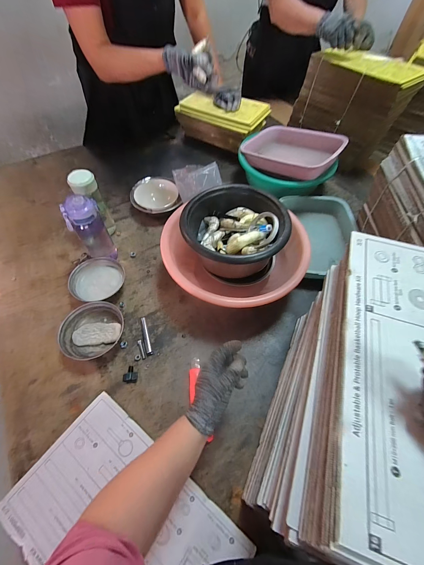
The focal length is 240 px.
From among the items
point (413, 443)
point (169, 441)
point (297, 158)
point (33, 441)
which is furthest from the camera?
point (297, 158)

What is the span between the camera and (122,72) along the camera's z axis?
721mm

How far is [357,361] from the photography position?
0.941ft

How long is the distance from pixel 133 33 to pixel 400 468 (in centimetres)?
110.9

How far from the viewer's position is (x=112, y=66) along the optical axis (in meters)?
0.700

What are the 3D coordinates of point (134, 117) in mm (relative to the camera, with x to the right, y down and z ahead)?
(-330, -704, 1002)

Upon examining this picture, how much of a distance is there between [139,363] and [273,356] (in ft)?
1.071

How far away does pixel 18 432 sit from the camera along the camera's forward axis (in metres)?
0.500

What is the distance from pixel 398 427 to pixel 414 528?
78 mm

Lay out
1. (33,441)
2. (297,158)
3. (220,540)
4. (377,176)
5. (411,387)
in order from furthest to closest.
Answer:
(297,158)
(377,176)
(33,441)
(220,540)
(411,387)

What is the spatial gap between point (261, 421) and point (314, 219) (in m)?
0.654

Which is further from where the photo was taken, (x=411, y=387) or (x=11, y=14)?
(x=11, y=14)

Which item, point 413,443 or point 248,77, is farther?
point 248,77

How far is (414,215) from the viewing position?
1.670ft

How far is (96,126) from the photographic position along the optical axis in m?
1.013

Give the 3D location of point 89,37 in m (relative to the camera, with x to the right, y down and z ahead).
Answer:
(-0.337, -0.673, 0.646)

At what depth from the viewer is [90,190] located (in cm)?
65.1

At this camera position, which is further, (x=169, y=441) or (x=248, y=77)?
(x=248, y=77)

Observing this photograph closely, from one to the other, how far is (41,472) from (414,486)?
0.588 metres

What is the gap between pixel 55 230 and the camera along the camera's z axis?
80.4cm

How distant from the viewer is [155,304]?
2.152ft

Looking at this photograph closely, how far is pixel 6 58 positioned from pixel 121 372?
2.205 meters

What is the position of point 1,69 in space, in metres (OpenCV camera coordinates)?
(-1.366, -1.386, 1.529)
